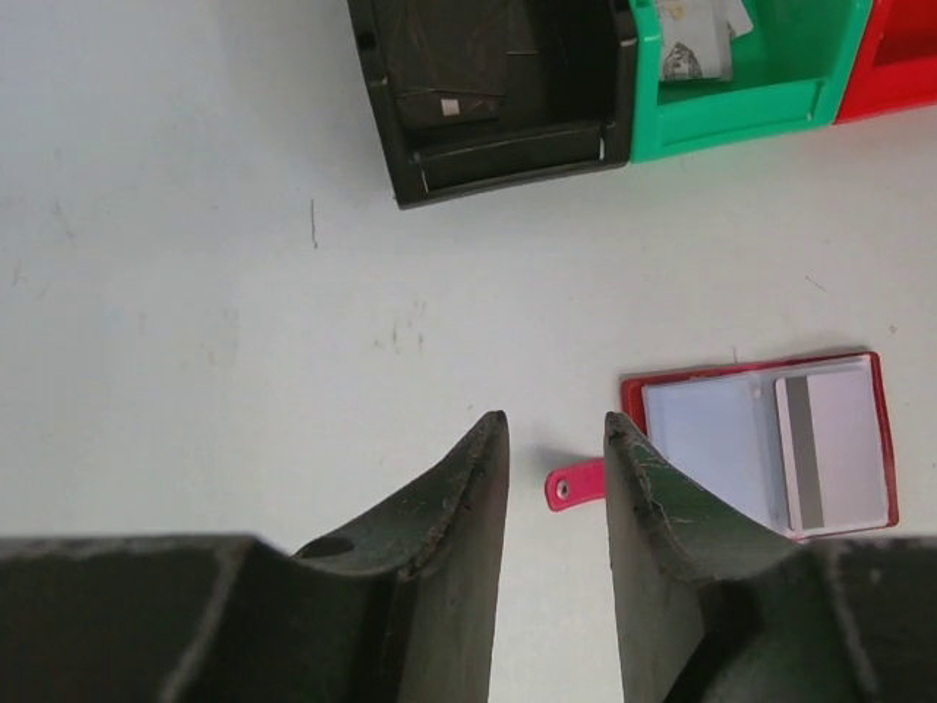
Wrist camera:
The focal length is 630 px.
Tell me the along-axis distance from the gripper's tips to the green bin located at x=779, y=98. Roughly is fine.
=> Around 0.23 metres forward.
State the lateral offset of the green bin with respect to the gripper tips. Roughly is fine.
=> 0.12 metres to the right, roughly.
